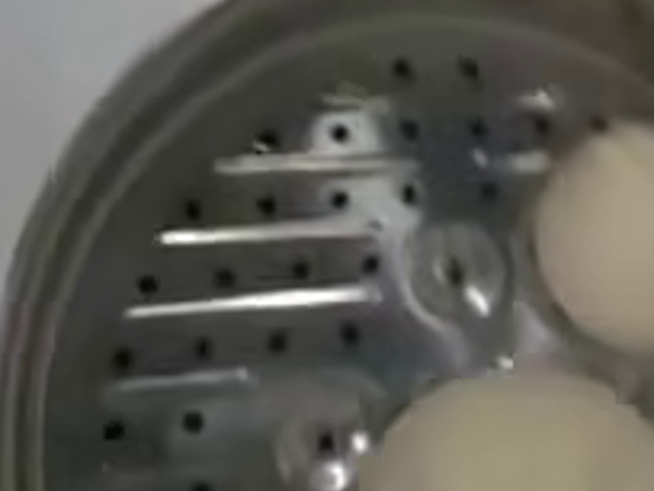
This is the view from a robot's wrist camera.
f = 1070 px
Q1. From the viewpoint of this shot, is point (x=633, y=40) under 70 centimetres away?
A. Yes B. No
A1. A. Yes

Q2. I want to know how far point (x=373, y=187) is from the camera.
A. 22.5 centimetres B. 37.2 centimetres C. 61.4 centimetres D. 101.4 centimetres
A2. B. 37.2 centimetres

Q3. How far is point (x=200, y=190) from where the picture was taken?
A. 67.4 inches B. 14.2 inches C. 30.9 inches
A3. B. 14.2 inches

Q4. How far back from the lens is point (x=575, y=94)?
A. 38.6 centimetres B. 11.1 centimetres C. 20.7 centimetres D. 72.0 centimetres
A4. A. 38.6 centimetres

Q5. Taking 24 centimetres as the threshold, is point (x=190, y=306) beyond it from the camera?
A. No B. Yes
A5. B. Yes

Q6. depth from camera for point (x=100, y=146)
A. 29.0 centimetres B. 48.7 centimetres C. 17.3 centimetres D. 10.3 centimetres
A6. A. 29.0 centimetres

